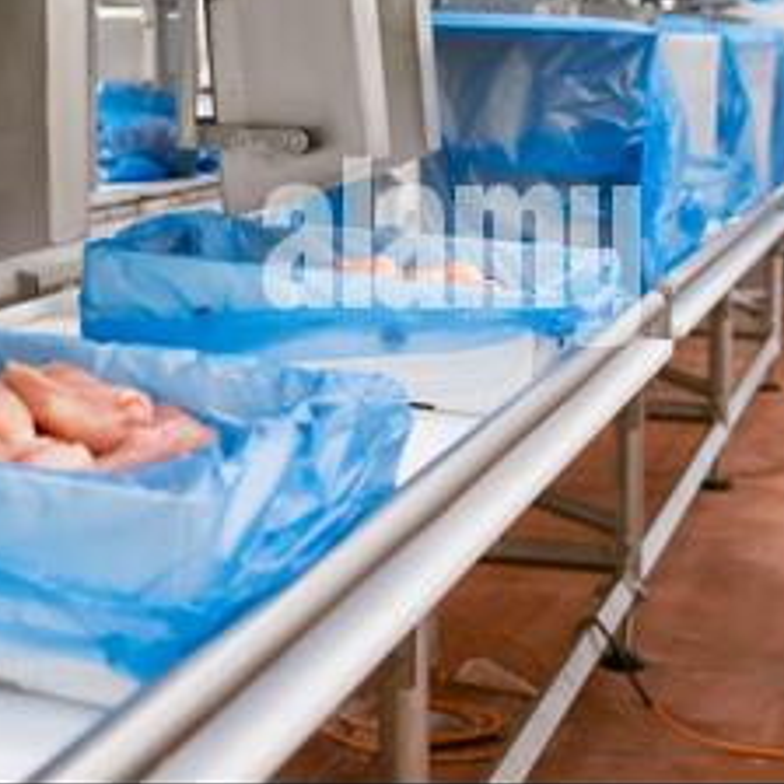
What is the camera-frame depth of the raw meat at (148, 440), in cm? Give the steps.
Opposite edges: (97, 466), (211, 429)
Actual size across the view ≈ 9.2 cm
Size in the image = √((211 − 97)² + (466 − 429)²) = 120 px
Focal length ≈ 1640 px
Depth = focal length × actual size / size in the image = 1640 × 9.2 / 120 = 125.7 cm
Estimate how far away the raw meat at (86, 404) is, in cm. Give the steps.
Opposite edges: (1, 370), (149, 423)
Actual size across the view ≈ 12.5 cm
Size in the image = √((149 − 1)² + (423 − 370)²) = 157 px
Depth = focal length × actual size / size in the image = 1640 × 12.5 / 157 = 130.6 cm
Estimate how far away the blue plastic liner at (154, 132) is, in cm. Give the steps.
Opposite edges: (96, 156), (215, 156)
Actual size across the view ≈ 23.3 cm
Size in the image = 215 − 96 = 119 px
Depth = focal length × actual size / size in the image = 1640 × 23.3 / 119 = 321.1 cm
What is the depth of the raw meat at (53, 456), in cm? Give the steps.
Opposite edges: (25, 451), (95, 462)
Actual size across the view ≈ 5.2 cm
Size in the image = √((95 − 25)² + (462 − 451)²) = 71 px
Depth = focal length × actual size / size in the image = 1640 × 5.2 / 71 = 120.1 cm
